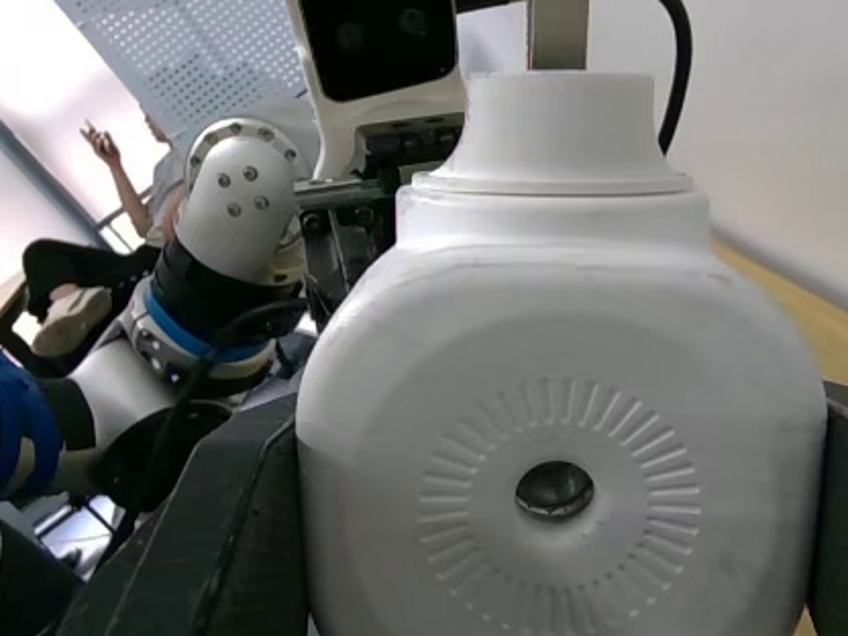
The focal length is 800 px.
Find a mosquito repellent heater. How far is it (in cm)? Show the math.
Pixel: (559, 480)
Opposite edges: (300, 401), (822, 401)
Span in pixels = 822 - 300 = 522 px
Actual span: about 5.5 cm
Depth = focal length * actual span / span in pixels = 800 * 5.5 / 522 = 8.4 cm
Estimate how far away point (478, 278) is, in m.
0.08
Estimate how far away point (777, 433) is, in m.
0.08
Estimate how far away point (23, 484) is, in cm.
33.6
